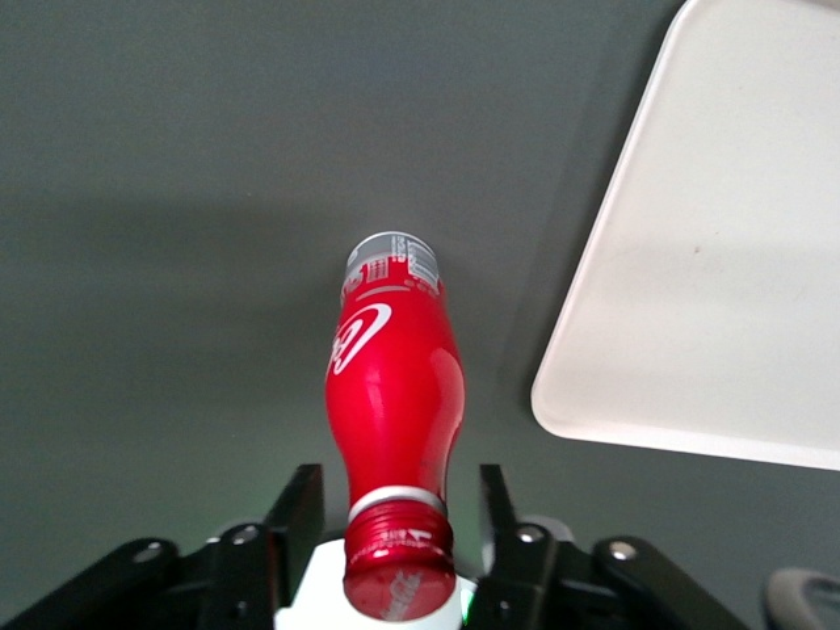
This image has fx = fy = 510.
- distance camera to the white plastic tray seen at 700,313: 31 centimeters
